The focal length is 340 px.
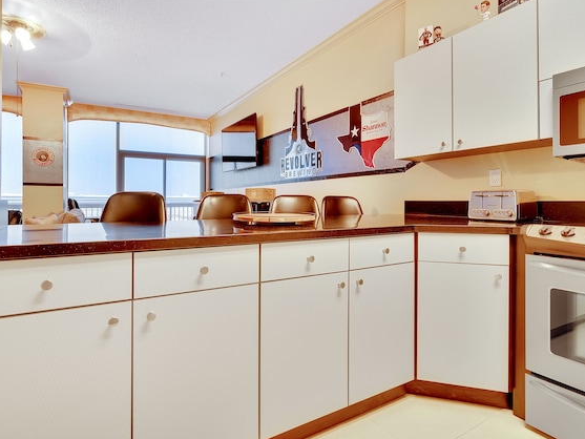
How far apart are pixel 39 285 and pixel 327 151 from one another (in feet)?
10.7

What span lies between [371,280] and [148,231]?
0.99 metres

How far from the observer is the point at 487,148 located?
213cm

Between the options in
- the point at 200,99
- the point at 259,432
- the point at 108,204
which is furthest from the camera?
the point at 200,99

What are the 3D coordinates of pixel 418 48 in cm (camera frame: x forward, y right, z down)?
(260, 94, -128)

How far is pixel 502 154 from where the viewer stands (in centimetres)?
229

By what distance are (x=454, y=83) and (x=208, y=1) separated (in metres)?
2.27

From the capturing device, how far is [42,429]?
36.3 inches

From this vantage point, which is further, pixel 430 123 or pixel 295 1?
pixel 295 1

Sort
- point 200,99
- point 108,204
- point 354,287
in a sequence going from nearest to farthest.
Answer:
point 354,287 < point 108,204 < point 200,99

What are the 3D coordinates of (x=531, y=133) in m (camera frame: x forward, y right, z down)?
(1.86, 1.26, -0.45)

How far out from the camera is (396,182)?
3033 mm

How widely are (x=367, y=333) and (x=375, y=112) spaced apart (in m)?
2.24

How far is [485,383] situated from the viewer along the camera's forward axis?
171 cm

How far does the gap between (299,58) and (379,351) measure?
3655 millimetres

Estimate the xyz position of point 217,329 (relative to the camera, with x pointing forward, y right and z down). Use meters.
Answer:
(1.19, -0.26, 0.38)

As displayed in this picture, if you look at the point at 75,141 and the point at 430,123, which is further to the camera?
the point at 75,141

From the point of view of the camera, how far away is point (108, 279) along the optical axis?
39.1 inches

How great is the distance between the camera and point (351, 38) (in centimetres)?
349

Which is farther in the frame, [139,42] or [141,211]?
[139,42]

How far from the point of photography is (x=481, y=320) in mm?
1711

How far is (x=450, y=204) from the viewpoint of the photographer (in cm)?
259

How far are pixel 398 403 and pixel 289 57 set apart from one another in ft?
12.6
